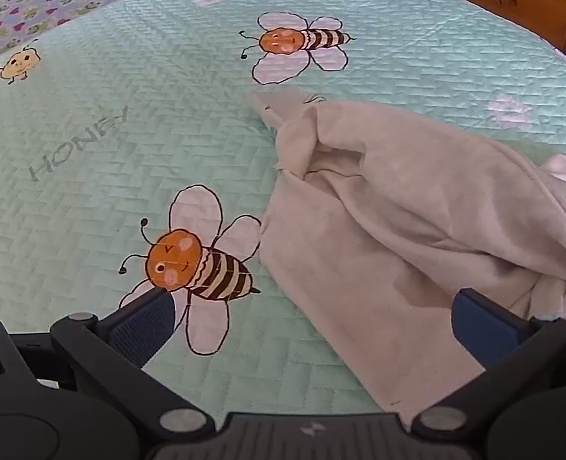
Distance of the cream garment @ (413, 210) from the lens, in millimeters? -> 245 mm
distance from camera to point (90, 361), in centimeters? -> 8.0 cm
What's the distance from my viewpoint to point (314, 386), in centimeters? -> 24.5 cm
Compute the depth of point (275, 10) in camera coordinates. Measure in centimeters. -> 56.6 cm
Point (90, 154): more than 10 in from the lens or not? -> yep
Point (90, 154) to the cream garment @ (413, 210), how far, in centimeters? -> 31.2 cm
